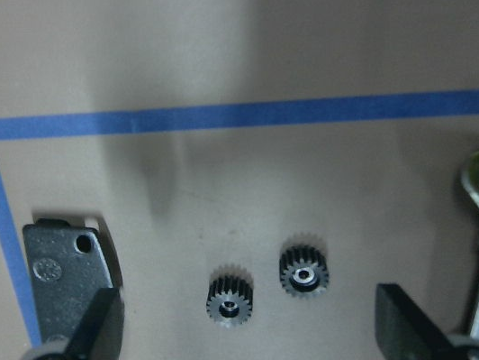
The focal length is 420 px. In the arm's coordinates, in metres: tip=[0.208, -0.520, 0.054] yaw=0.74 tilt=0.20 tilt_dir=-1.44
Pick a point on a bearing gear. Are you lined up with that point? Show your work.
Bearing gear: at (303, 273)
Spot straight below the gripper: (249, 236)
Gap right in the image ≈ 0.027 m
Gap up in the image ≈ -0.018 m
Image right, in the arm's axes = (cos(yaw), sin(yaw)) = (cos(0.74), sin(0.74)) = (0.738, 0.674)
Image up, in the arm's axes = (-sin(yaw), cos(yaw)) = (-0.674, 0.738)
Move = gap right * image right + gap up * image up = 0.027 * (0.738, 0.674) + (-0.018) * (-0.674, 0.738) = (0.032, 0.005) m
Goal = tip + move = (0.208, -0.520) + (0.032, 0.005) = (0.240, -0.515) m
Length of the move = sqrt(0.032^2 + 0.005^2) = 0.032 m
Lined up (within 0.02 m)? 0.032 >= 0.02, so no
